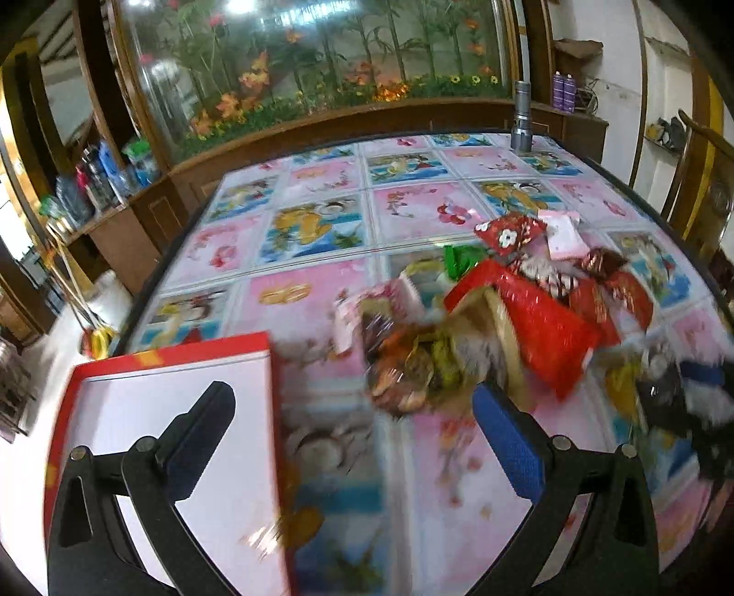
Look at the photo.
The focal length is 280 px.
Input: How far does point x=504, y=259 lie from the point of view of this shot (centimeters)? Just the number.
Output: 24.5
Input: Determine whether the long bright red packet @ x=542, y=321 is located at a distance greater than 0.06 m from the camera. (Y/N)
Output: Y
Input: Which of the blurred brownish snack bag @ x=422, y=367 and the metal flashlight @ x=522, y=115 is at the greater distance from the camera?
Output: metal flashlight
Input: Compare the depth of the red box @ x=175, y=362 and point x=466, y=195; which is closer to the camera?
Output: red box @ x=175, y=362
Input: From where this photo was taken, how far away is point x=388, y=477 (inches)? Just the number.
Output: 5.6
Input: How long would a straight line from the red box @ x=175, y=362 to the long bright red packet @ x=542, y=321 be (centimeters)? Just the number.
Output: 28.7
